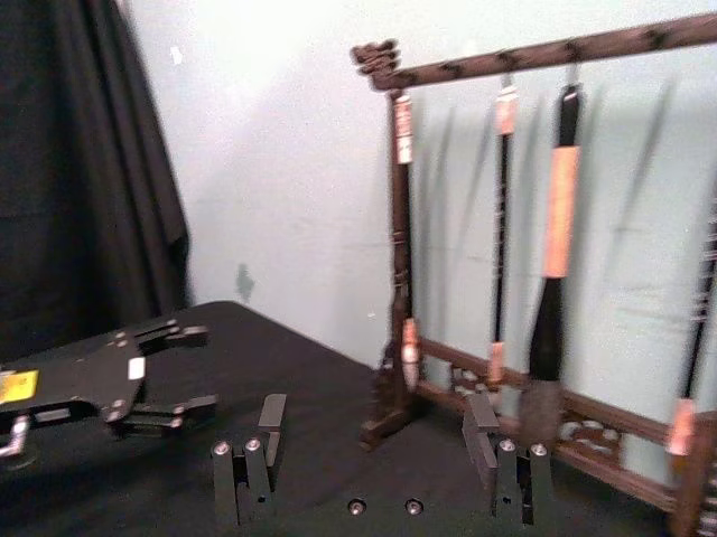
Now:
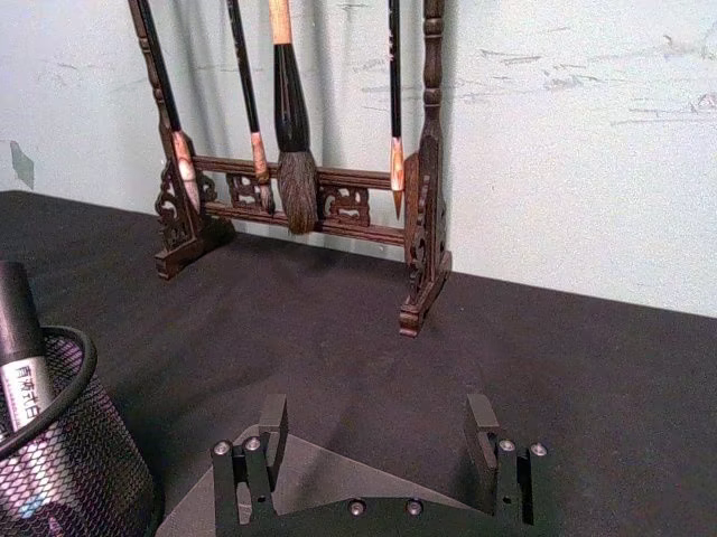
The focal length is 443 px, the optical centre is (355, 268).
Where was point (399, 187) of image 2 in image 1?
[682, 452]
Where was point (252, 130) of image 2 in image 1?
[496, 339]
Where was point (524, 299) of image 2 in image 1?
out of view
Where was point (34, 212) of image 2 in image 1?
[247, 330]
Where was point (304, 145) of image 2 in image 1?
[556, 375]
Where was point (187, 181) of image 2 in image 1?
[409, 363]
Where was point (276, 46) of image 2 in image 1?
[547, 279]
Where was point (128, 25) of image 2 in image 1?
[370, 200]
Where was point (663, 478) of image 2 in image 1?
out of view
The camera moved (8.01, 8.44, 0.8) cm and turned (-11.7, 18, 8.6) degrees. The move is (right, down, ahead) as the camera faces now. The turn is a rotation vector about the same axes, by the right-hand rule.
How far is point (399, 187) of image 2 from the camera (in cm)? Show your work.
Match in image 1: (682, 452)
Lens distortion: small
Without the rotation = (682, 452) rotated by (11.7, -18, -8.6) degrees = (506, 302)
Shift in y = 302 - 187 = 115 px
Pixels from centre = 302 - 268 = 34 px
Depth = (focal length × move down - pixels from centre × move ahead) / shift = (443 × 8.44 - 34 × 0.8) / 115 = (3738.92 - 27.2) / 115 = 3711.72 / 115 = 32.3 cm
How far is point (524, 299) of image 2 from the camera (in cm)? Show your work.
Match in image 1: out of view, so can't triangulate
Depth by eye ≈ 35.5 cm
